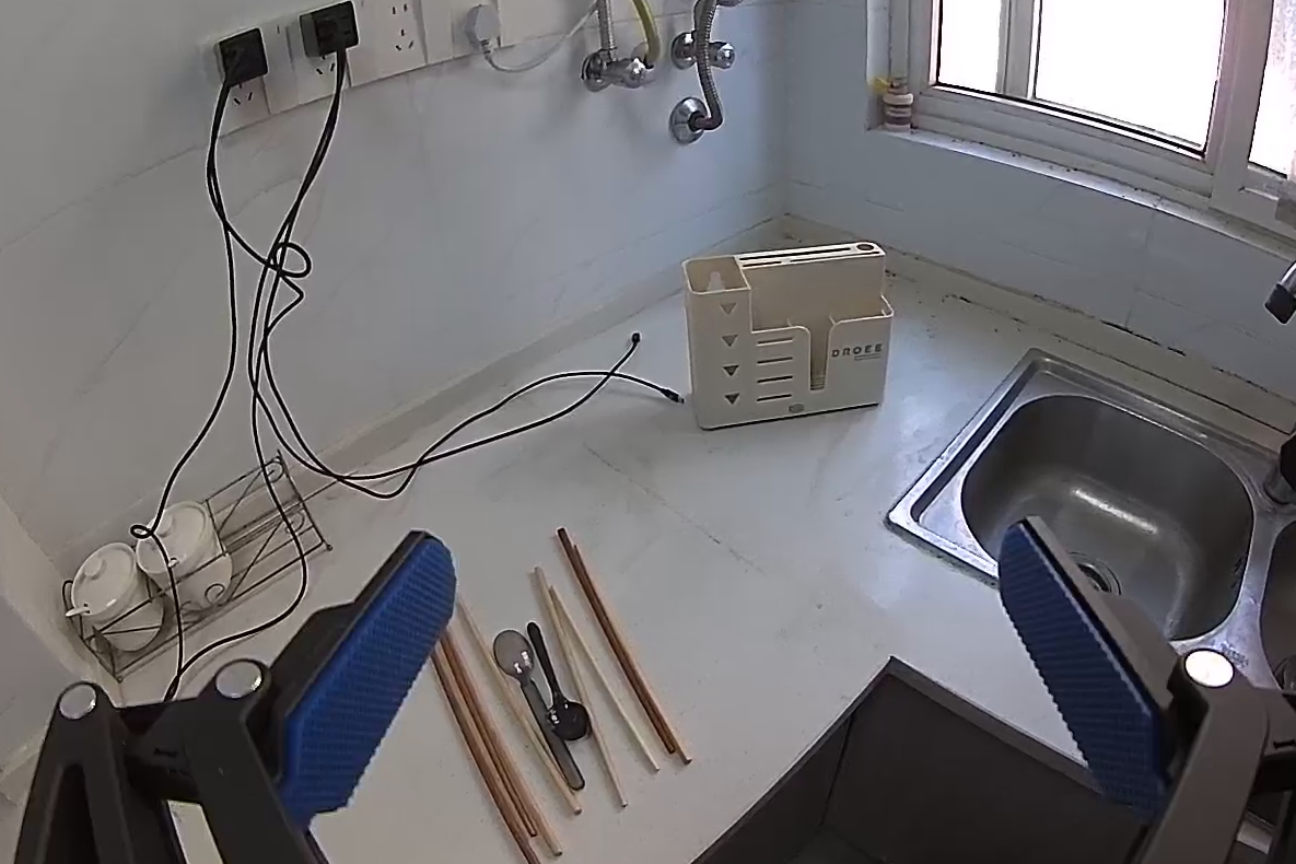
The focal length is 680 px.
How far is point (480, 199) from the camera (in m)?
0.702
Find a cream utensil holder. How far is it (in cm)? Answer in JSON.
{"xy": [790, 335], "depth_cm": 67.2}
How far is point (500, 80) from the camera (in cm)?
65.8
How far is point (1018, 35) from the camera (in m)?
0.817
